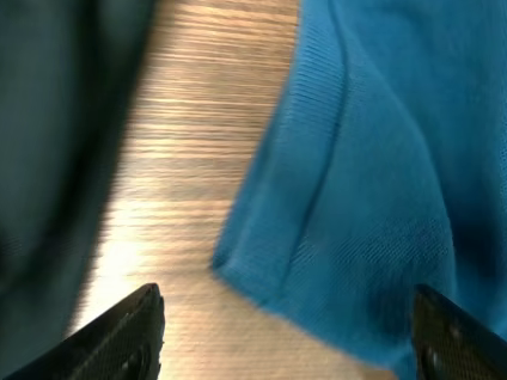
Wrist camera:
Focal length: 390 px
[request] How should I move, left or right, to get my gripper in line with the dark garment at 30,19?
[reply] Left, judging by the image.
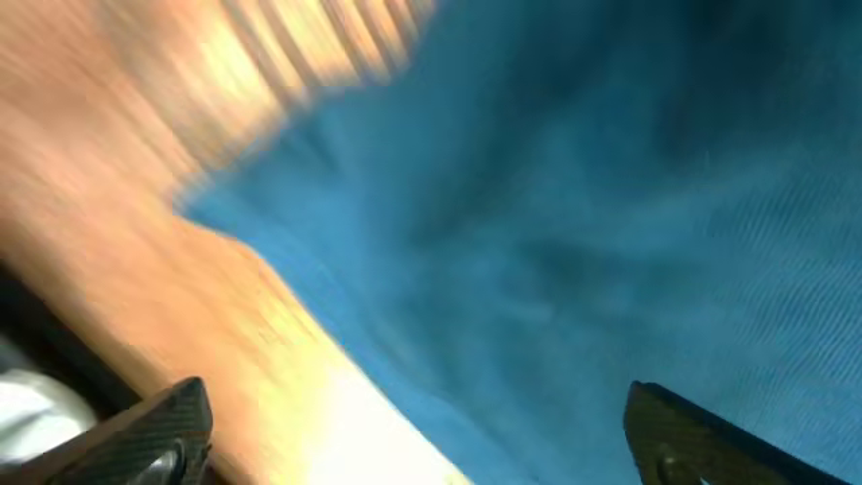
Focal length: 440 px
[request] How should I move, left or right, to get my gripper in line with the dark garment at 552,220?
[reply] Right, judging by the image.
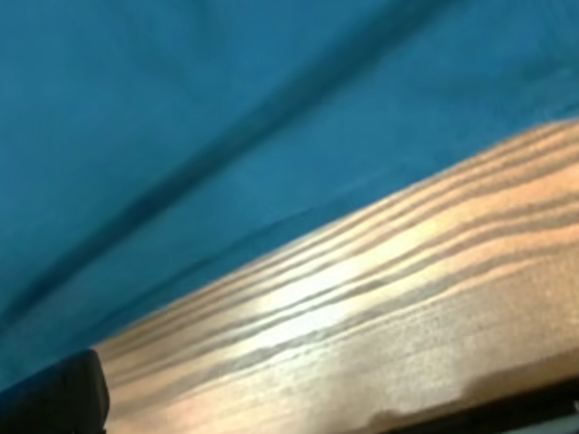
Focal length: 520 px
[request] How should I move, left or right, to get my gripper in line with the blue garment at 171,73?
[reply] Left, judging by the image.
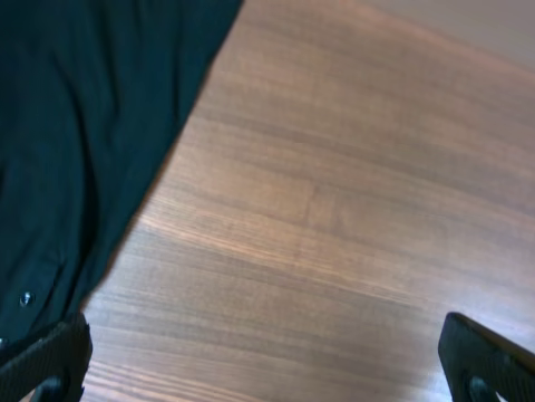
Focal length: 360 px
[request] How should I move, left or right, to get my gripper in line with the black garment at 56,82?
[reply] Left, judging by the image.
